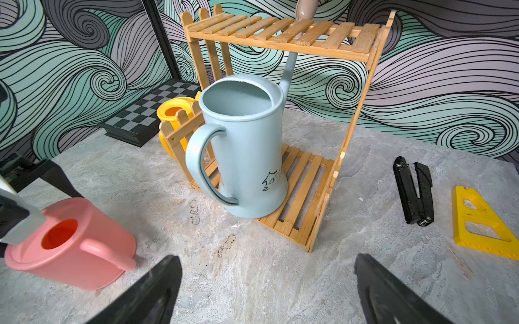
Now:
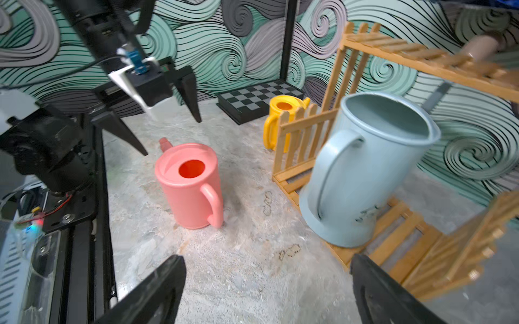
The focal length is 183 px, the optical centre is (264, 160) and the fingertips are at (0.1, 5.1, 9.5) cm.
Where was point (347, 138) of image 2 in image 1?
[203, 134]
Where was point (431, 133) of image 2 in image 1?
[273, 101]
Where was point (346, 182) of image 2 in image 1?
[236, 166]
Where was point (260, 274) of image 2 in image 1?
[204, 281]
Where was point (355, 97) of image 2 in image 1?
[209, 89]
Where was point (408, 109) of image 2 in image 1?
[253, 85]
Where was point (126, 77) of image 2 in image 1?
out of view
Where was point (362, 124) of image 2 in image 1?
[216, 115]
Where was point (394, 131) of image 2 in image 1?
[248, 109]
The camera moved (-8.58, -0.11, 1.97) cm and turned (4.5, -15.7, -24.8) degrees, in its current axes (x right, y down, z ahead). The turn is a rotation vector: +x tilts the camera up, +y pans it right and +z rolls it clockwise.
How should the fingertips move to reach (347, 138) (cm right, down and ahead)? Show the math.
Same point in image 1: (203, 134)
Lens distortion: small
Corrected for the turn = (203, 134) rotated by (-4.5, 15.7, 24.8) degrees = (267, 137)
Disparity in x = 267 - 347 = -80 px
Pixels from centre = 267 - 264 = 3 px
Depth = (focal length * move right - pixels from centre * move ahead) / disparity = (183 * (-8.58) - 3 * 1.97) / (-80) = (-1570.14 - 5.91) / (-80) = -1576.05 / (-80) = 19.7 cm
Right of the camera: about 9.0 cm
Down from the camera: about -2.2 cm
Offset = (right, down, depth) - fingertips = (9.0, -2.2, 19.7) - (0.1, 5.1, 9.5) = (8.9, -7.3, 10.2) cm
If I closed now, would that point be between the fingertips? no
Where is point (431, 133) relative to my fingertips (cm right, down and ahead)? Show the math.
Same point in image 1: (273, 101)
Lens distortion: small
Corrected for the turn = (273, 101) rotated by (-4.5, 15.7, 24.8) degrees = (346, 133)
Disparity in x = 346 - 431 = -85 px
Pixels from centre = 346 - 264 = 82 px
Depth = (focal length * move right - pixels from centre * move ahead) / disparity = (183 * (-8.58) - 82 * 1.97) / (-85) = (-1570.14 - 161.54) / (-85) = -1731.68 / (-85) = 20.4 cm
Right of the camera: about 18.8 cm
Down from the camera: about -2.8 cm
Offset = (right, down, depth) - fingertips = (18.8, -2.8, 20.4) - (0.1, 5.1, 9.5) = (18.7, -7.9, 10.9) cm
If I closed now, would that point be between the fingertips? no
